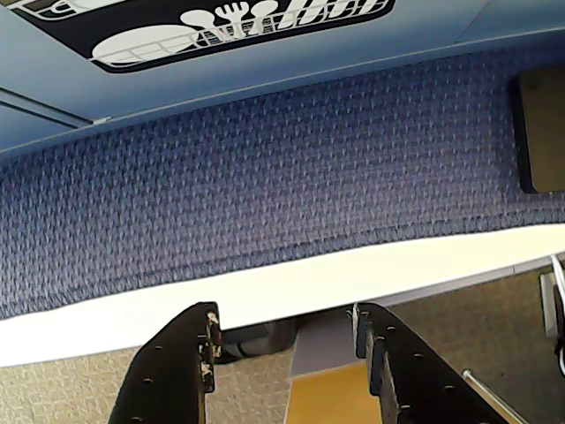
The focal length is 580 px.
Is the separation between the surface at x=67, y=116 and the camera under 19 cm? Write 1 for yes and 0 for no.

0

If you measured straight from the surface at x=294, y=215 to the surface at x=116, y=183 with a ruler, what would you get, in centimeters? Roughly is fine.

11 cm.

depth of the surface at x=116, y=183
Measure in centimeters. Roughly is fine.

36 cm.

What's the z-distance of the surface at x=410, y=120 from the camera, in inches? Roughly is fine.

14 in.

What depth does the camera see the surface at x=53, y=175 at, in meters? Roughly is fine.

0.36 m.

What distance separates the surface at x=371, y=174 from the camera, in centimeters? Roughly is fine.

35 cm.

